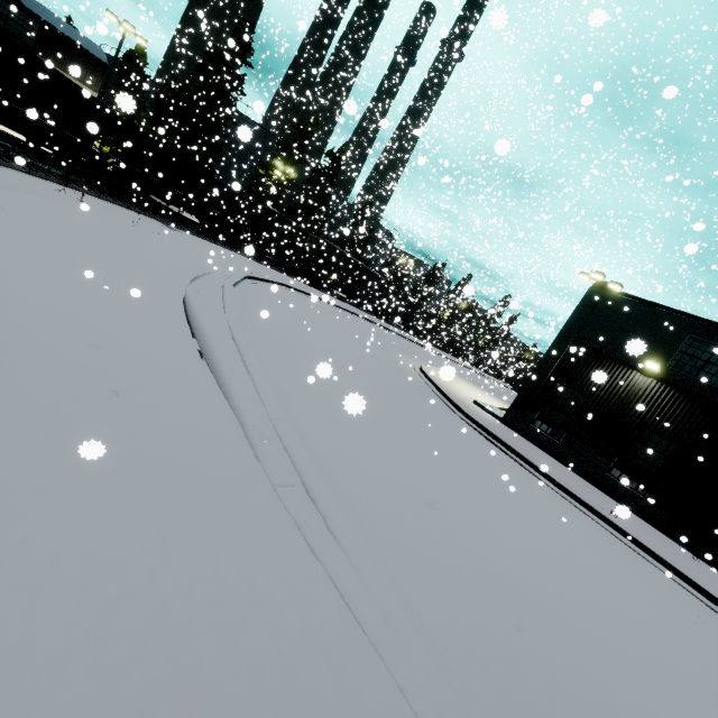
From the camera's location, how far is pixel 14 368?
3.50 m

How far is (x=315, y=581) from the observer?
308 centimetres

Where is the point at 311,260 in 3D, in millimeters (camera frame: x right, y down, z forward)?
(-5072, -10442, 38188)

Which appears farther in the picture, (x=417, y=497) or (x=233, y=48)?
(x=233, y=48)

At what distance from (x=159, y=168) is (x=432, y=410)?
87.3ft

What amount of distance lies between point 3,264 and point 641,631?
38.7 feet

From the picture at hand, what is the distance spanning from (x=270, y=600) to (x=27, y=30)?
3963 cm

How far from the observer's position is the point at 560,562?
6.84 metres

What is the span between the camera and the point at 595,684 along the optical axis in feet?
13.7

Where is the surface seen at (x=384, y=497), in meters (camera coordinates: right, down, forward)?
(0.39, 2.16, 5.59)

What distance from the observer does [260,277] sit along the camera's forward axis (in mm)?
21453

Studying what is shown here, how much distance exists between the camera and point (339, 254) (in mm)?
39344

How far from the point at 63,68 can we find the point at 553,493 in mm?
40721

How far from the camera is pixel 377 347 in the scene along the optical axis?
2253 cm

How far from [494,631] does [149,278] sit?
971 cm

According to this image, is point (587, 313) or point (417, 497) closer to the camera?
point (417, 497)

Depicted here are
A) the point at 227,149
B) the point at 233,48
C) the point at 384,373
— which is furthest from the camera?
the point at 227,149

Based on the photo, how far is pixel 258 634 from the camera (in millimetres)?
2428

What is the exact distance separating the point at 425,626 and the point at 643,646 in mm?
4552

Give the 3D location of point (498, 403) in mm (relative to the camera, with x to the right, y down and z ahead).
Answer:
(10389, 3296, 26703)

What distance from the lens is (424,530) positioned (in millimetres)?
5332

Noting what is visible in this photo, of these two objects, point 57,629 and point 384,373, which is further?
point 384,373

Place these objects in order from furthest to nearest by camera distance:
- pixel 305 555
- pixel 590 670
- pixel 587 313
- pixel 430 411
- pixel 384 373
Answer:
pixel 587 313
pixel 384 373
pixel 430 411
pixel 590 670
pixel 305 555
